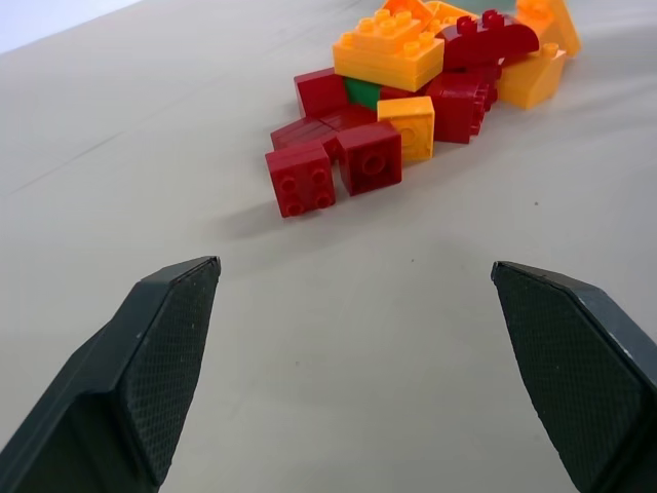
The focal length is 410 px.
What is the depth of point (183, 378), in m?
0.078
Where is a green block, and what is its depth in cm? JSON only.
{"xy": [361, 92], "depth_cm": 24.6}
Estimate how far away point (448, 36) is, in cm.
22.8
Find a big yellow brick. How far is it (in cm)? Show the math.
Position in the image: (389, 57)
Edges: (334, 62), (442, 61)
Size in the image = sqrt((442 - 334)^2 + (62 - 61)^2) = 108 px
Actual size: about 6.3 cm
Depth = focal length * actual size / size in the image = 410 * 6.3 / 108 = 23.9 cm
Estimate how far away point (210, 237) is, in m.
0.200
